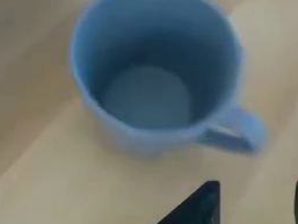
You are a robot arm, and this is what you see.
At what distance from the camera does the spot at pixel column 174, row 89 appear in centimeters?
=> 28.3 centimeters.
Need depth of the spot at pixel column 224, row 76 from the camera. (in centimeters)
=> 21.6 centimeters.
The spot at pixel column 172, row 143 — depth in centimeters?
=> 19.5 centimeters.
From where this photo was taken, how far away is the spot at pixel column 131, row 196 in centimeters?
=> 26.7 centimeters.
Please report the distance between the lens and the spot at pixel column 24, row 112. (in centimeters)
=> 27.9 centimeters.
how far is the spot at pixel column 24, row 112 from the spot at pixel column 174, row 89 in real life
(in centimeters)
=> 10.5 centimeters.
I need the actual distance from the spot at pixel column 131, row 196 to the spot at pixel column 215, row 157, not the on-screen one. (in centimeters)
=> 6.8 centimeters.
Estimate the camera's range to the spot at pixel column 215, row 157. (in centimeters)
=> 28.1 centimeters.
